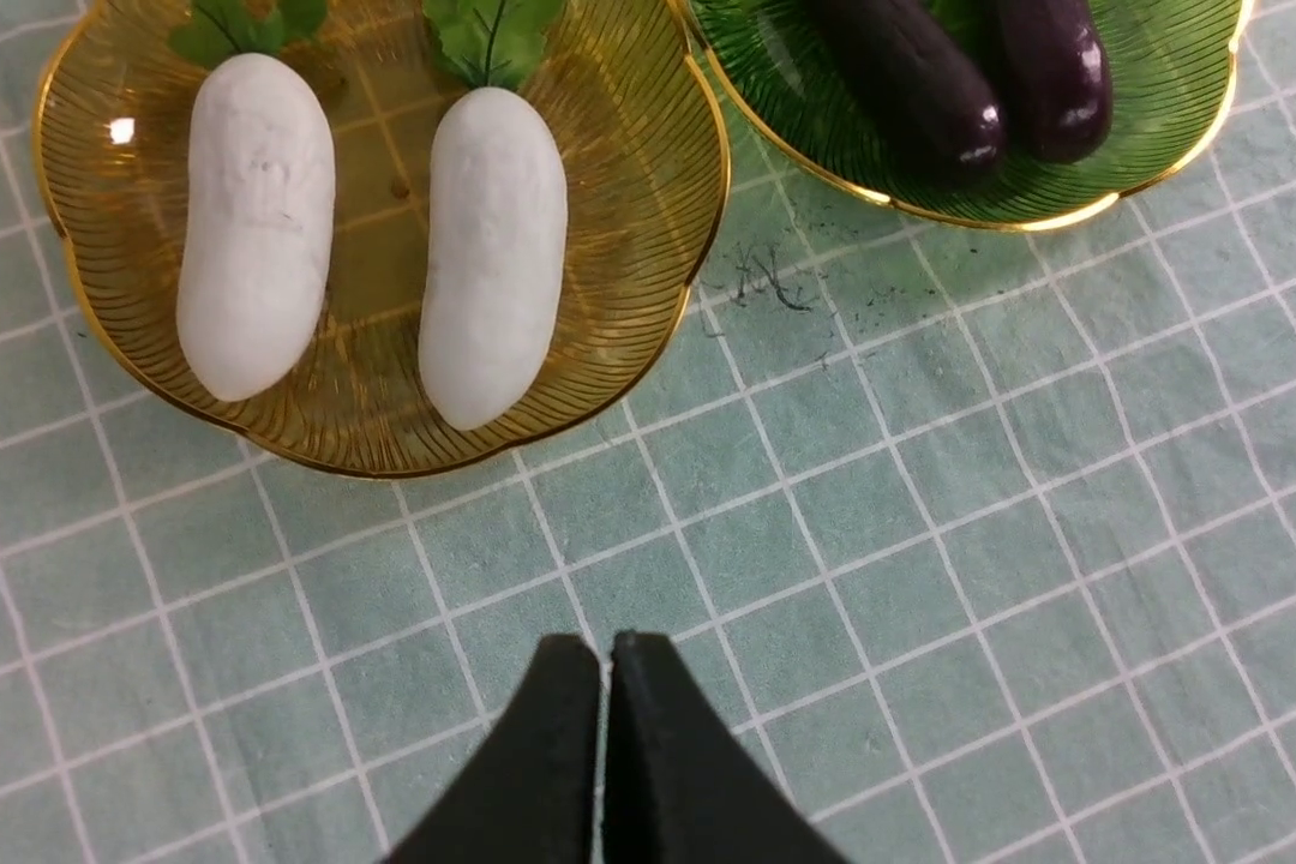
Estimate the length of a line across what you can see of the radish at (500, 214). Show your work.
True span ≈ 4.9 cm
Edges: (428, 213), (566, 216)
Apparent span = √((566 − 428)² + (216 − 213)²) = 138 px
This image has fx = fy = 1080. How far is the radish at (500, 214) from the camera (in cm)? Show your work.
Distance from the camera = focal length × true span ÷ apparent span = 1080 × 4.9 ÷ 138 = 38.3 cm
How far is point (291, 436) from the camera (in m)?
0.388
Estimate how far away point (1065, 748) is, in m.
0.414
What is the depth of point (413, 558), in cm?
40.3
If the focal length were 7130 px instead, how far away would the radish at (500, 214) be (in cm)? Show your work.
Distance from the camera = focal length × true span ÷ apparent span = 7130 × 4.9 ÷ 138 = 253.2 cm
